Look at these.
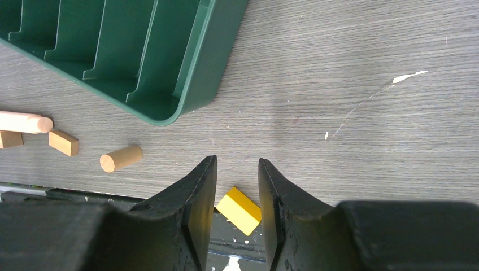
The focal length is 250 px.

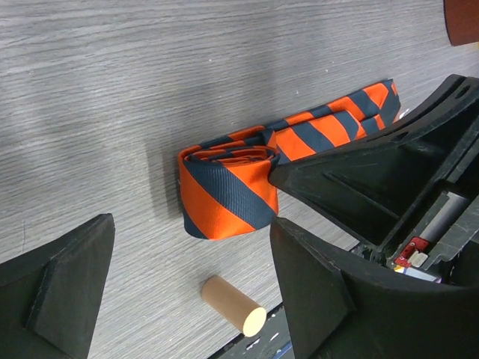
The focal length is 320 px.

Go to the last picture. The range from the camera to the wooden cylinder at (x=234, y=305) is 9.5 inches.
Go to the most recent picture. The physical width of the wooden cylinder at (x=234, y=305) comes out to 0.9 inches.
